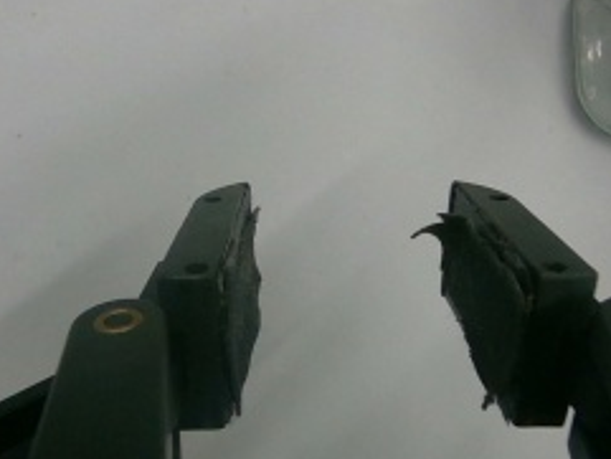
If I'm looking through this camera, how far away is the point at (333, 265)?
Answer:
The point at (333, 265) sits about 6.3 in away.
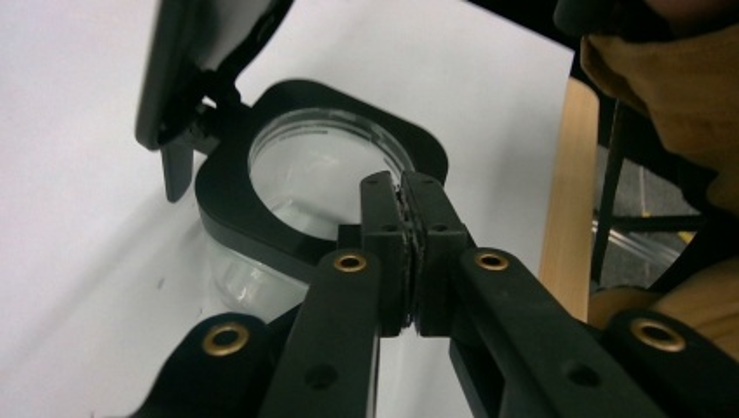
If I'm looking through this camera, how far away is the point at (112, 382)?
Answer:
The point at (112, 382) sits about 5.7 in away.
